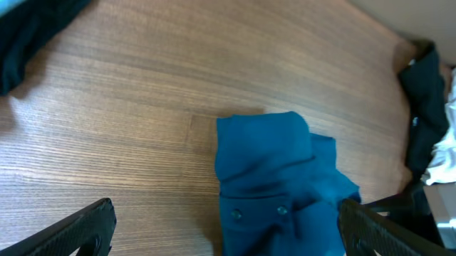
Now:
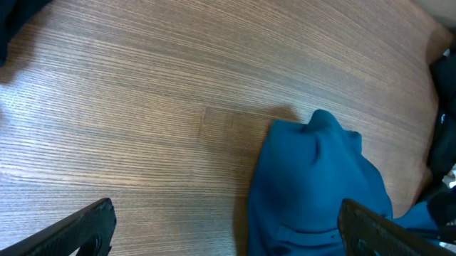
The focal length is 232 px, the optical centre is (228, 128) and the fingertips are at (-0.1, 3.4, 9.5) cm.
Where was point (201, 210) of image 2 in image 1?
[190, 207]
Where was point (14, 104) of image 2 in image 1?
[28, 115]
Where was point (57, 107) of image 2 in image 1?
[63, 117]
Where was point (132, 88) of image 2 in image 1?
[127, 100]
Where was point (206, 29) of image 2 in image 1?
[190, 49]
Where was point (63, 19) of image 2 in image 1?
[70, 45]
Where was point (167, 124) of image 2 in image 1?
[157, 130]
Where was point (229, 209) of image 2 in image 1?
[215, 207]
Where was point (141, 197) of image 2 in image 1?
[136, 195]
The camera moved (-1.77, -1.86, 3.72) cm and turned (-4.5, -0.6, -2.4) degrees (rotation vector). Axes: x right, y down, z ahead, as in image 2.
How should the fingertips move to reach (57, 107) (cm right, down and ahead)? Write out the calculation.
Same point in image 1: (63, 117)
Lens distortion: small
Without the rotation = (63, 117) rotated by (4.5, 0.6, 2.4) degrees = (66, 92)
Parallax in y = 92 - 107 = -15 px
Pixels from centre = 92 - 128 = -36 px
Depth = (focal length * move down - pixels from centre * move ahead) / parallax = (232 * (-1.86) - (-36) * 3.72) / (-15) = (-431.52 - (-133.92)) / (-15) = -297.6 / (-15) = 19.8 cm
Right of the camera ~ -14.8 cm
Down from the camera ~ -1.9 cm
From the fingertips = (right, down, depth) - fingertips = (-14.8, -1.9, 19.8) - (-0.1, 3.4, 9.5) = (-14.7, -5.3, 10.3) cm
Would the fingertips close on that exact spot? no
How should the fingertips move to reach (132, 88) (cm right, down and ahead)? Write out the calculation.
Same point in image 1: (127, 100)
Lens distortion: small
Without the rotation = (127, 100) rotated by (4.5, 0.6, 2.4) degrees = (130, 77)
Parallax in y = 77 - 88 = -11 px
Pixels from centre = 77 - 128 = -51 px
Depth = (focal length * move down - pixels from centre * move ahead) / parallax = (232 * (-1.86) - (-51) * 3.72) / (-11) = (-431.52 - (-189.72)) / (-11) = -241.8 / (-11) = 22.0 cm
Right of the camera = (x - centre x) * depth / focal length = (132 - 228) * 22.0 / 232 = -9.1 cm
Down from the camera = (y - centre y) * depth / focal length = (88 - 128) * 22.0 / 232 = -3.8 cm
From the fingertips = (right, down, depth) - fingertips = (-9.1, -3.8, 22.0) - (-0.1, 3.4, 9.5) = (-9.0, -7.2, 12.5) cm
Would the fingertips close on that exact spot? no
